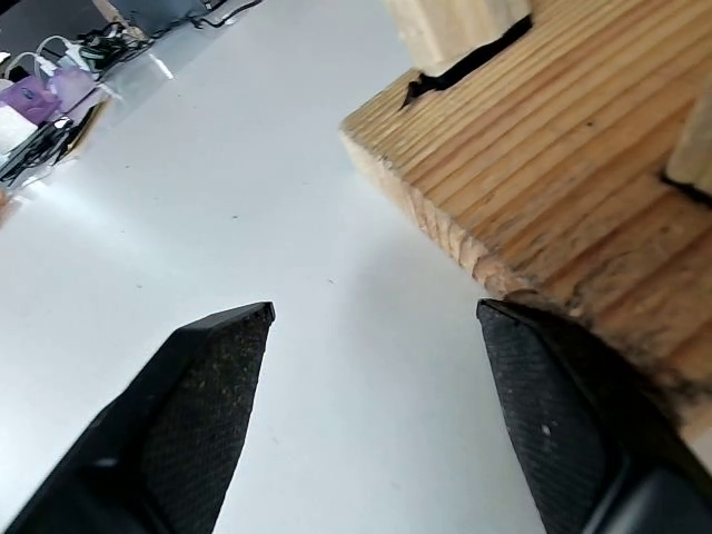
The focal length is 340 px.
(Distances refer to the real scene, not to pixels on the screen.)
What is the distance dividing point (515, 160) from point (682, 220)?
0.044 m

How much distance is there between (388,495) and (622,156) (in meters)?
0.107

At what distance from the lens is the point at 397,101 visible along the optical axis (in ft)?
0.488

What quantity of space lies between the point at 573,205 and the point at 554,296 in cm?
2.7

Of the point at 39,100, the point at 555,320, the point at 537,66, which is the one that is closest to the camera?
the point at 555,320

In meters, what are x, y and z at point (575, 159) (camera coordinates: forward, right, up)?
(0.093, 0.058, 0.036)

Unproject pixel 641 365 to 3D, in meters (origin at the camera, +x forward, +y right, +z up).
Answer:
(0.064, 0.052, -0.015)

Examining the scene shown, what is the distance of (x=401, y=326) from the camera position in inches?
4.30

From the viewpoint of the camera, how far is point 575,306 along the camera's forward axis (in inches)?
2.92

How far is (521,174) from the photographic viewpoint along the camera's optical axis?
9.8 centimetres

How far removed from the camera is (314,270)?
134 millimetres

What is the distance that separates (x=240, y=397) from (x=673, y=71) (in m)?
0.151

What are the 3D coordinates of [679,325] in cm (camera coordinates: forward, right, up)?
(6.6, 6.1, -0.7)

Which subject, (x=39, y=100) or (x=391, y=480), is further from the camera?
(x=39, y=100)

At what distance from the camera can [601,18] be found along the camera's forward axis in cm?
12.3

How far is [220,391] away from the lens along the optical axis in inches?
2.75

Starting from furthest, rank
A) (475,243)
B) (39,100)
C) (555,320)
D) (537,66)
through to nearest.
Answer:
(39,100) > (537,66) > (475,243) > (555,320)

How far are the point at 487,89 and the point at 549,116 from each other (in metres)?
0.031

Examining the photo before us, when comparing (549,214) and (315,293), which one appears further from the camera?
(315,293)

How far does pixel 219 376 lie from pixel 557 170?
0.100 metres

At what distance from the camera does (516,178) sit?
0.098m

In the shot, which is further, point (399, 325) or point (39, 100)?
point (39, 100)

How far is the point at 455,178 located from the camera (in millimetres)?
109
